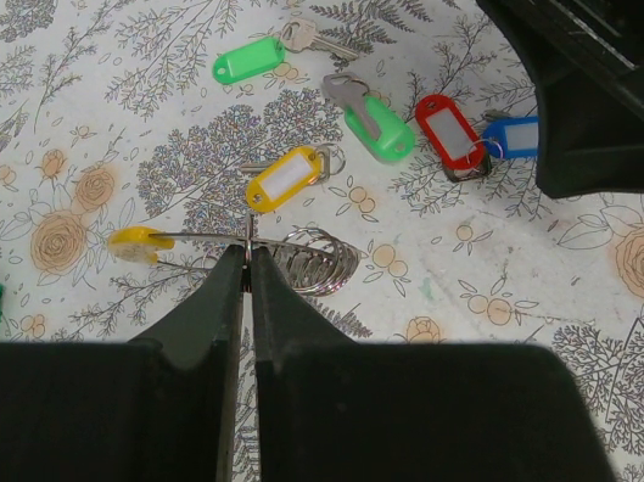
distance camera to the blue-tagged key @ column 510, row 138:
25.1 centimetres
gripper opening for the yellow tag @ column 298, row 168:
2.1 centimetres
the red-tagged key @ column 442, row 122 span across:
2.2 centimetres
